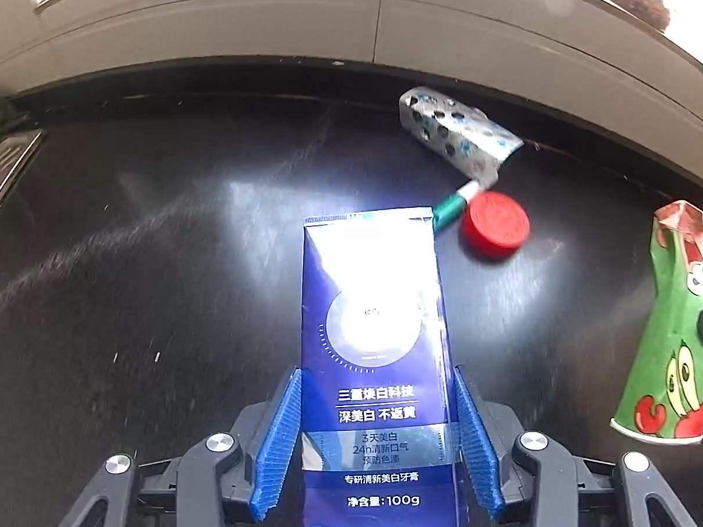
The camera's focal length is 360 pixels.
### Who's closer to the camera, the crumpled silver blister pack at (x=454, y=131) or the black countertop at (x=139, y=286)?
The black countertop.

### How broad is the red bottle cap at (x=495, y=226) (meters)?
0.054 m.

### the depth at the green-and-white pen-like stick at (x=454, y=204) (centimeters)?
27.7 cm.

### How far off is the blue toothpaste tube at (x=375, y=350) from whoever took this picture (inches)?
4.9 in.

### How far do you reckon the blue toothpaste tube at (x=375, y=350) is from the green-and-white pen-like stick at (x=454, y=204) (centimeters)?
18.8 cm.

